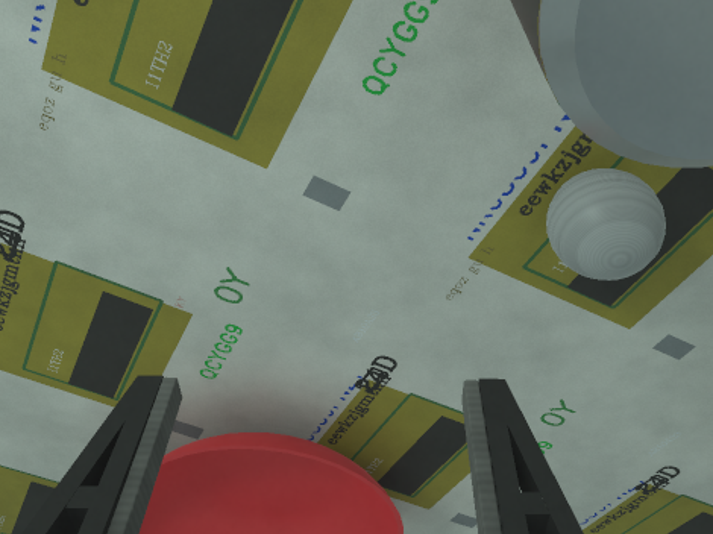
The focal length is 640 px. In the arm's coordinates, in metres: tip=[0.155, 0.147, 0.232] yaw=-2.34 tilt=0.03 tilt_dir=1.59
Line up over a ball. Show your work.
Ball: pixel (606, 223)
Where the gripper would land: (362, 43)
Offset right in the picture ≈ 0.087 m
Offset up in the picture ≈ -0.051 m
Picture right, in the arm's axes = (cos(yaw), sin(yaw)) = (cos(-2.34), sin(-2.34)) = (-0.696, -0.718)
Picture up, in the arm's axes = (-sin(yaw), cos(yaw)) = (0.718, -0.696)
Move = offset right × picture right + offset up × picture up = 0.087 × (-0.696, -0.718) + (-0.051) × (0.718, -0.696) = (-0.097, -0.027) m
New position = tip + move = (0.155, 0.147) + (-0.097, -0.027) = (0.058, 0.120) m
Distance to move = √((-0.097)² + (-0.027)²) = 0.101 m
Lined up before moving (within 0.02 m)? 0.101 ≥ 0.02, so no
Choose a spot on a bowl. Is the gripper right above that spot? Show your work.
Bowl: pixel (267, 505)
Where the gripper would land: (362, 43)
Offset right in the picture ≈ -0.064 m
Offset up in the picture ≈ -0.304 m
Picture right, in the arm's axes = (cos(yaw), sin(yaw)) = (cos(-2.34), sin(-2.34)) = (-0.696, -0.718)
Picture up, in the arm's axes = (-sin(yaw), cos(yaw)) = (0.718, -0.696)
Move = offset right × picture right + offset up × picture up = -0.064 × (-0.696, -0.718) + (-0.304) × (0.718, -0.696) = (-0.174, 0.258) m
New position = tip + move = (0.155, 0.147) + (-0.174, 0.258) = (-0.019, 0.405) m
Distance to move = √((-0.174)² + 0.258²) = 0.311 m
Lined up (within 0.02 m)? 0.311 ≥ 0.02, so no
